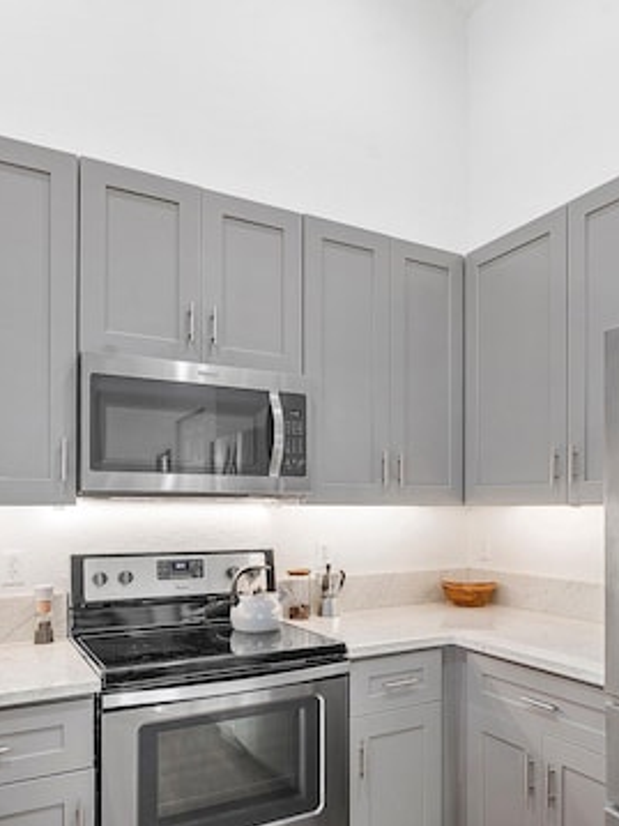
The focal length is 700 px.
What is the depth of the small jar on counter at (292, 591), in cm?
283.0
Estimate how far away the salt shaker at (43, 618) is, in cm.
229.7
